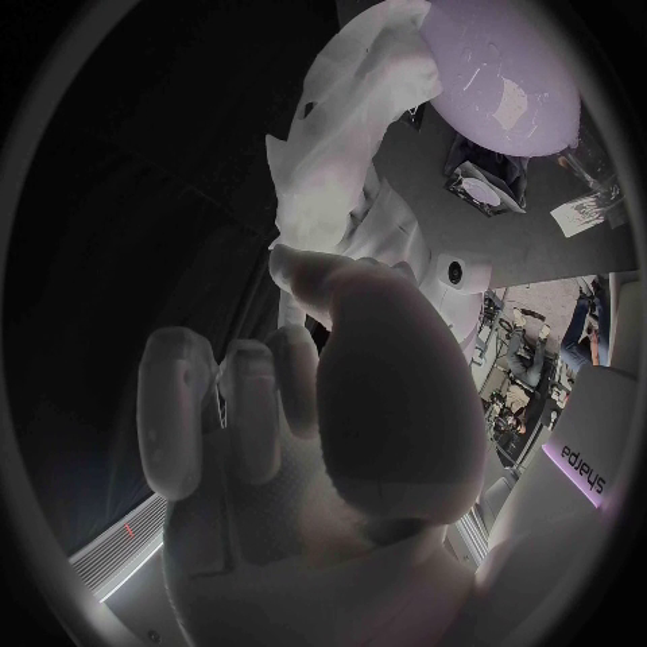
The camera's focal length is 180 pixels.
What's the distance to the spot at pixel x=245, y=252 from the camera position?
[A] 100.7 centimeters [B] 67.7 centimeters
B
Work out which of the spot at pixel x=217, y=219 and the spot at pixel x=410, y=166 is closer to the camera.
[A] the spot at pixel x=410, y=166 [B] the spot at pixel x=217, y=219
A
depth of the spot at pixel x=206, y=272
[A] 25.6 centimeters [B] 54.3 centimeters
B
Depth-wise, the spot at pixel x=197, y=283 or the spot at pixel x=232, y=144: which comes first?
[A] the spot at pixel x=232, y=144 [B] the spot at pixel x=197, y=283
A
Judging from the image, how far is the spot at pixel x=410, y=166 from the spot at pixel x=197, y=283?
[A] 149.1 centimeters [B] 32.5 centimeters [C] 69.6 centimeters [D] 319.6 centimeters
C
